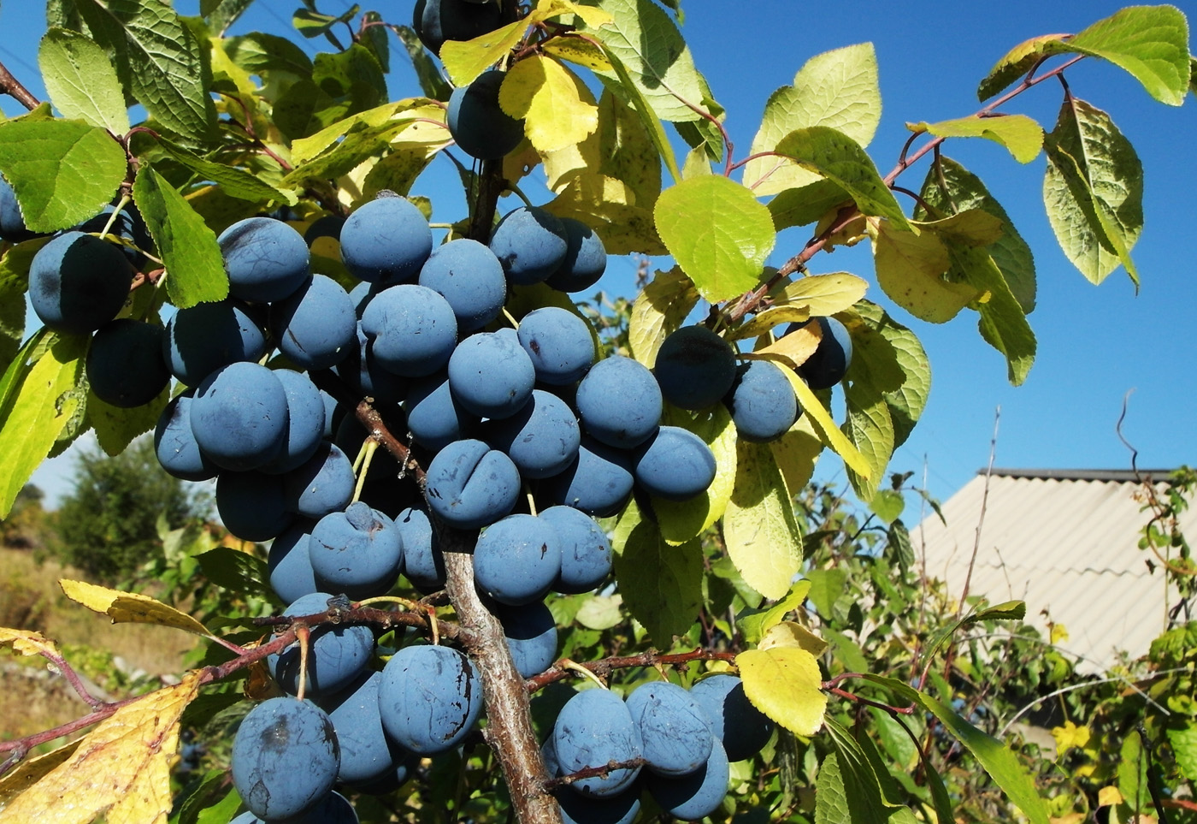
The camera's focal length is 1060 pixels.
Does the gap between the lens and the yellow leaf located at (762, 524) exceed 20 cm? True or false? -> True
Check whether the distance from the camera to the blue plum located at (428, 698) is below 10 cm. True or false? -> False
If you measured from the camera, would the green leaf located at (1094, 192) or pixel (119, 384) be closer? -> pixel (119, 384)
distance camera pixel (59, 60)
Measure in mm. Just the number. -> 272
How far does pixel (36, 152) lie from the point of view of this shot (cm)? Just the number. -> 23.5
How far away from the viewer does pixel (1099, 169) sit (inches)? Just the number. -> 12.3
